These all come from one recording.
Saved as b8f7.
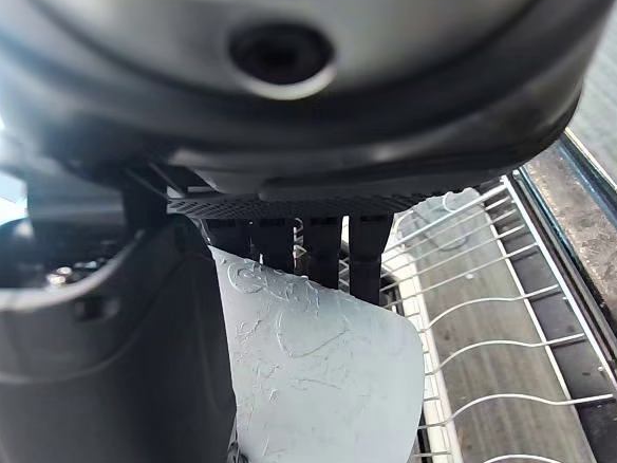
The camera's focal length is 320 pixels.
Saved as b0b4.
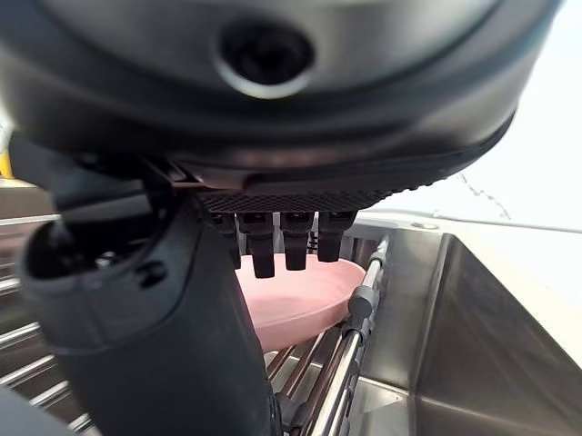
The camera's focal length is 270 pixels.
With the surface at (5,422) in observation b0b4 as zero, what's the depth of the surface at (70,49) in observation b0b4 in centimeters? -3.2cm
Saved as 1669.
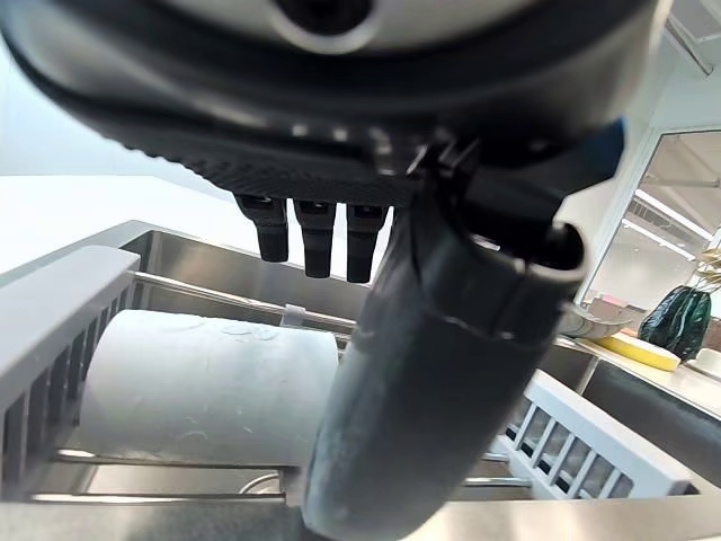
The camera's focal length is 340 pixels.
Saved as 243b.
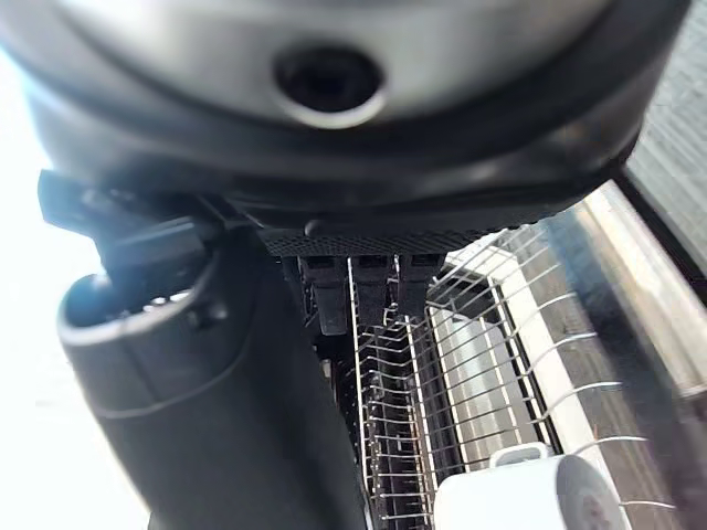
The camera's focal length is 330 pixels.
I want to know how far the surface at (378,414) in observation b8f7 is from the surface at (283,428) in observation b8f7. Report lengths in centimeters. 3.5cm
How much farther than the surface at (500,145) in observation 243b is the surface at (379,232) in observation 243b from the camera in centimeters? 2.3cm
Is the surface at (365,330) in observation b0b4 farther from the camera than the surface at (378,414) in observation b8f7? Yep
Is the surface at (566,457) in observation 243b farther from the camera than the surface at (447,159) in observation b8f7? Yep
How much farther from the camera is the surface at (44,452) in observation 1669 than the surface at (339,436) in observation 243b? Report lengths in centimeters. 5.9cm
